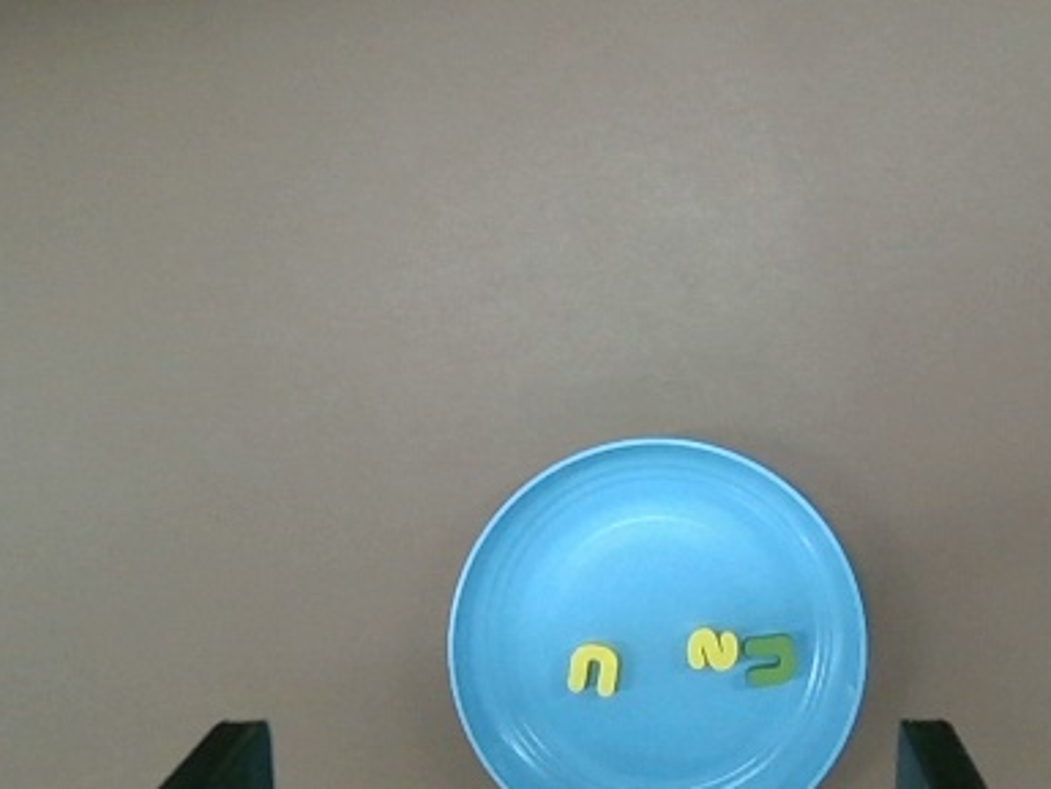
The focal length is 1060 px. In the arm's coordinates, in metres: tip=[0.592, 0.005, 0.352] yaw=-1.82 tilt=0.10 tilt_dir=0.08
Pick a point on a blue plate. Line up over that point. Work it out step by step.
Blue plate: at (651, 533)
Where the gripper would land: (661, 478)
Error right in the picture ≈ -0.005 m
Error up in the picture ≈ -0.027 m
Picture right, in the arm's axes = (cos(yaw), sin(yaw)) = (cos(-1.82), sin(-1.82)) = (-0.247, -0.969)
Picture up, in the arm's axes = (-sin(yaw), cos(yaw)) = (0.969, -0.247)
Move = error right × picture right + error up × picture up = -0.005 × (-0.247, -0.969) + (-0.027) × (0.969, -0.247) = (-0.025, 0.012) m
Goal = tip + move = (0.592, 0.005) + (-0.025, 0.012) = (0.567, 0.017) m
Length of the move = √((-0.025)² + 0.012²) = 0.028 m
Lined up before the move (within 0.02 m)? 0.028 ≥ 0.02, so no
